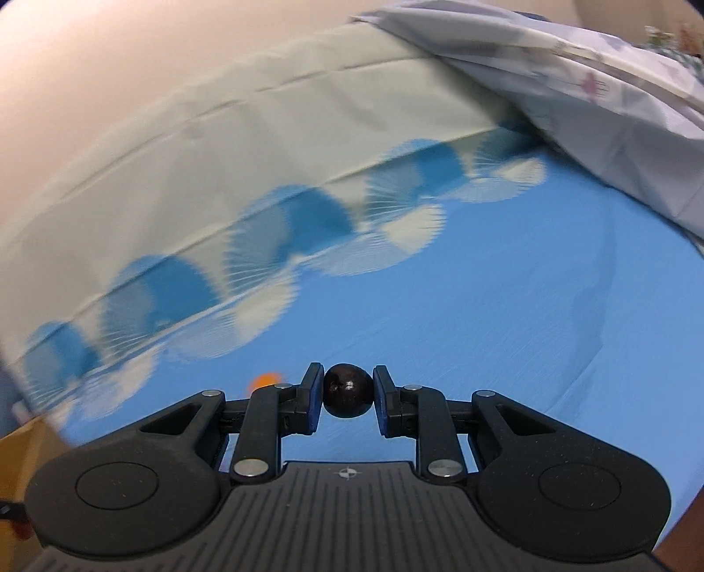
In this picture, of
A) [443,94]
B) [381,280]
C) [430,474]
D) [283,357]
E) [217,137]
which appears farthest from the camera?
[443,94]

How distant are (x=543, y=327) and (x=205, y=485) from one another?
1.117 feet

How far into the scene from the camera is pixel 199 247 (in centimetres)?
56.1

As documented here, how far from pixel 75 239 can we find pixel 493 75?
3.026 ft

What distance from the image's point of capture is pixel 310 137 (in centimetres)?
56.6

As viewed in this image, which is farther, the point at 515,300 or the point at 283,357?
the point at 283,357

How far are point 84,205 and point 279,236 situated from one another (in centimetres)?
41.1

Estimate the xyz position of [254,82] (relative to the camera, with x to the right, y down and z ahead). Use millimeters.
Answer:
(-179, -404, 512)

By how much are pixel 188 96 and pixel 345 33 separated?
0.347 metres

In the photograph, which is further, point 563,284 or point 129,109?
point 129,109

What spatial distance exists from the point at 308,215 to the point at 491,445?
570 mm

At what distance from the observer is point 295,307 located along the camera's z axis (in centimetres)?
50.6

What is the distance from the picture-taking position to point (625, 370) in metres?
0.212

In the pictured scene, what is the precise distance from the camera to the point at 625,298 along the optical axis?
0.883ft

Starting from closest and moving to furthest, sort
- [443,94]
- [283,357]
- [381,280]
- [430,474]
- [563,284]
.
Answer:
[430,474] < [563,284] < [283,357] < [381,280] < [443,94]

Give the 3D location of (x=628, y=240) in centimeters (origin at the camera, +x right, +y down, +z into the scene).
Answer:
(38.5, -7.5, 32.9)

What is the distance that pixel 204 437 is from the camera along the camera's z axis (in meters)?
0.069

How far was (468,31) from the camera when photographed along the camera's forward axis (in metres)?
0.477

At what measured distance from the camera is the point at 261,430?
73mm

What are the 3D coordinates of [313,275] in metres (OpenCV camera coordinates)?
(-0.062, -0.034, 0.566)

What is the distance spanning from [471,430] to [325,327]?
1.187 ft

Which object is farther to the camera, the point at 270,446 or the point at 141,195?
the point at 141,195

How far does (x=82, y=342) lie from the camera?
20.42 inches
